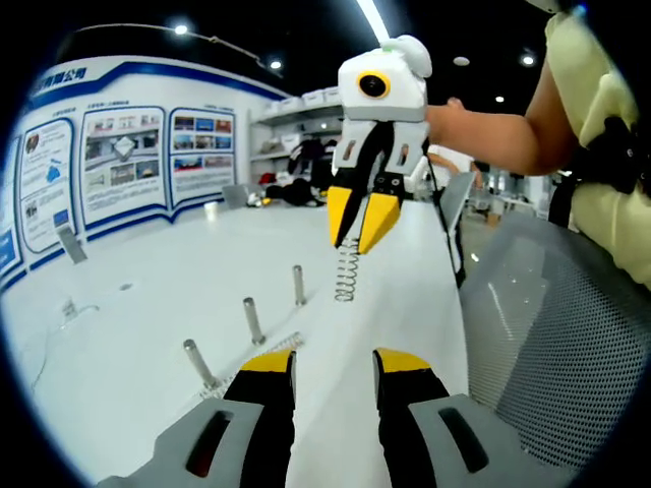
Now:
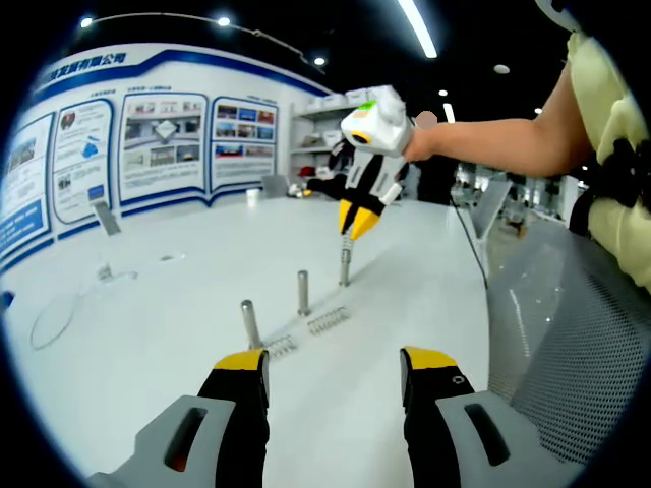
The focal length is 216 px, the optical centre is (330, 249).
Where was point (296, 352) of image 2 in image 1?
hidden
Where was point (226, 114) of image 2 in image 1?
[183, 126]
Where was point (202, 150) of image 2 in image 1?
[162, 165]
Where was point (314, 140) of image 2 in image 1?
[273, 146]
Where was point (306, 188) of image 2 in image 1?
[265, 196]
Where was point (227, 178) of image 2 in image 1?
[188, 192]
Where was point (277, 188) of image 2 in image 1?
[238, 198]
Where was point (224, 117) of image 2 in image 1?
[181, 129]
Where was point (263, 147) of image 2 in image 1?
[222, 157]
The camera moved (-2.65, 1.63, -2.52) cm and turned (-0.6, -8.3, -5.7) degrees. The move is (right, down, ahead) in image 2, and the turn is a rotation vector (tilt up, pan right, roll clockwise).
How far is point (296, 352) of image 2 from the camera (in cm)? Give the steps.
In image 1: hidden, so can't triangulate
Depth ~ 19.9 cm
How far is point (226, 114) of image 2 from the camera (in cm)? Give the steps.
In image 1: (183, 126)
Lens distortion: too large to triangulate
Depth ~ 180.2 cm
